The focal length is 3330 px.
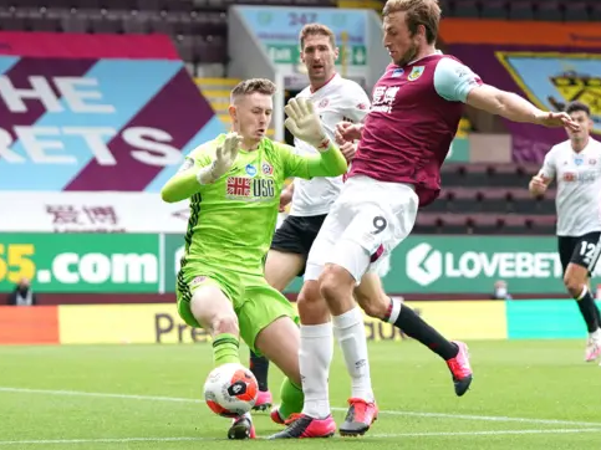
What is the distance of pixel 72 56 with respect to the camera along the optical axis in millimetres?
64317

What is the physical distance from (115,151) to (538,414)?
139 ft

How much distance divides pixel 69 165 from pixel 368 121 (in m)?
43.7

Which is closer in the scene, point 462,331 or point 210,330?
point 210,330

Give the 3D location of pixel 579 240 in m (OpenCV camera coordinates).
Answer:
(2.73, 0.15, 32.58)

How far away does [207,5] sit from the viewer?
6918 cm

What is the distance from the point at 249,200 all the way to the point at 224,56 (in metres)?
50.9

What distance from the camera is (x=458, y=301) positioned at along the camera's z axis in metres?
49.9

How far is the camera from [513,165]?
6304cm

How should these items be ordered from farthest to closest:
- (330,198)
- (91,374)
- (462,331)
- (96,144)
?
1. (96,144)
2. (462,331)
3. (91,374)
4. (330,198)

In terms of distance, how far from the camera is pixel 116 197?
57.5 m

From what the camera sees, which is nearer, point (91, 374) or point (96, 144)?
point (91, 374)

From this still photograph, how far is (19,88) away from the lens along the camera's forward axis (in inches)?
2456

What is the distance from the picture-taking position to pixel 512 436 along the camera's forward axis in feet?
53.6

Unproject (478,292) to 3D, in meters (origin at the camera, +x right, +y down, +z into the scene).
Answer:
(2.92, 1.11, 54.65)

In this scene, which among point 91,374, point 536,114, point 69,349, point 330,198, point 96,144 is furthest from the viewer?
point 96,144

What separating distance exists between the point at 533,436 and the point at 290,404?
1984mm

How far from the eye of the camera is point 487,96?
51.3ft

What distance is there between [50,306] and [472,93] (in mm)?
30842

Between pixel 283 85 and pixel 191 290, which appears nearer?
pixel 191 290

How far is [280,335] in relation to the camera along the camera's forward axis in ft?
57.2

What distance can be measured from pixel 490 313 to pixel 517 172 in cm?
1402

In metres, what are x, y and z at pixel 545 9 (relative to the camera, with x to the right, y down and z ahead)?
(5.35, -4.71, 72.52)
